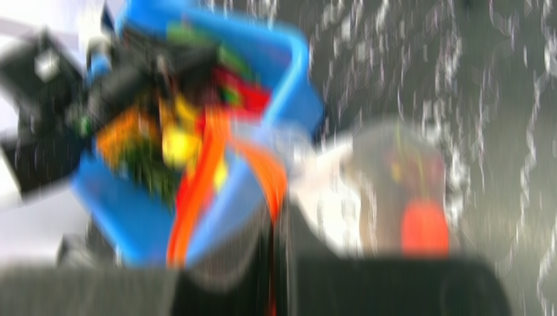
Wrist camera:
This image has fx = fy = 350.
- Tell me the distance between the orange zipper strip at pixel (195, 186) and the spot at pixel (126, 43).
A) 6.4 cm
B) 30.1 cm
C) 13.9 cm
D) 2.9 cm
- B
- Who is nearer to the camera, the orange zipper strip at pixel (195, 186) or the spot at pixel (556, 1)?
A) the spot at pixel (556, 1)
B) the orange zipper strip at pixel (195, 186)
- B
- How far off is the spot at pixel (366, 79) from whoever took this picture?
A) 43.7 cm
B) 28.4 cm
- A
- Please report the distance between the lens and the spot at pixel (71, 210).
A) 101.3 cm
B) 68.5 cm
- B
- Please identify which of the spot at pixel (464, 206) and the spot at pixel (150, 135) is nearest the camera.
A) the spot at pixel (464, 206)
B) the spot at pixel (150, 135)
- A
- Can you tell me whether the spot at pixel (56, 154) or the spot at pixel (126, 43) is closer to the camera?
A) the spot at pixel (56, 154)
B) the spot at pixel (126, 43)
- A
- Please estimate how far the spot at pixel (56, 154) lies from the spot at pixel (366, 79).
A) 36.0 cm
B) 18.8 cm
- A
